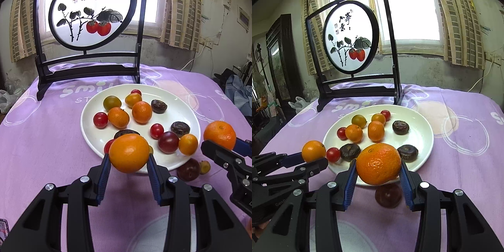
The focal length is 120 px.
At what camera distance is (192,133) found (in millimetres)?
231

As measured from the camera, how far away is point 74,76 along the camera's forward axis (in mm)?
367

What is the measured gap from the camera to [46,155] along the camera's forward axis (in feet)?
0.64

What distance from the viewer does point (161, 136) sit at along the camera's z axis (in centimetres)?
20.0

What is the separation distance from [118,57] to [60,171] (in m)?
0.98

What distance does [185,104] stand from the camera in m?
0.28

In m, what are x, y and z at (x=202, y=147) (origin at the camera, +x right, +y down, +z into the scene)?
(0.083, 0.023, 0.108)

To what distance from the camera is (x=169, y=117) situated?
281 millimetres

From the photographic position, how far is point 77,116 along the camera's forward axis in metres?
0.27

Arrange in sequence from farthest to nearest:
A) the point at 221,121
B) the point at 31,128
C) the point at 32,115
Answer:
the point at 32,115, the point at 31,128, the point at 221,121

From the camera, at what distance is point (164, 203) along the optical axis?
0.06 meters

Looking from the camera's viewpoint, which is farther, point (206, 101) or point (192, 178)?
point (206, 101)

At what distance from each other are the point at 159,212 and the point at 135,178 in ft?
0.24

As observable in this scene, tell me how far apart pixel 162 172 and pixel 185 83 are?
1.398ft

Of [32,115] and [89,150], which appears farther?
[32,115]

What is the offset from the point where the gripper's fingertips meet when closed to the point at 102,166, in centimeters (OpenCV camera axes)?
(-2.2, -0.3, -3.6)

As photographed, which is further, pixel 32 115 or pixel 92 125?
pixel 32 115

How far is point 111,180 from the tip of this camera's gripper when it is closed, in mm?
77

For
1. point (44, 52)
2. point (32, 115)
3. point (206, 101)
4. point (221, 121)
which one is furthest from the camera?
point (44, 52)

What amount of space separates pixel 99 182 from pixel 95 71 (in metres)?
0.38

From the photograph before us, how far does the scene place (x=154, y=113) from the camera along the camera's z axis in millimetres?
290

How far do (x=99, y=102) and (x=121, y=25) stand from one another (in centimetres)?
21.8

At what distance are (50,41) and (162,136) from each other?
1124 millimetres

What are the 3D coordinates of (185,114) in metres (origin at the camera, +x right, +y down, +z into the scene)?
(0.149, -0.030, 0.274)

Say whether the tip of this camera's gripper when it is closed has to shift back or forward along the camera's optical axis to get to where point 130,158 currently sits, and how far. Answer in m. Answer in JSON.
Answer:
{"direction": "back", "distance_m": 0.032}

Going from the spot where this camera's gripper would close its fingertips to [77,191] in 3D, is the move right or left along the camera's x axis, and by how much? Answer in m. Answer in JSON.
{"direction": "left", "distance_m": 0.033}

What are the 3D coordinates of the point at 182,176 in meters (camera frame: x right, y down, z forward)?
(0.093, 0.084, 0.169)
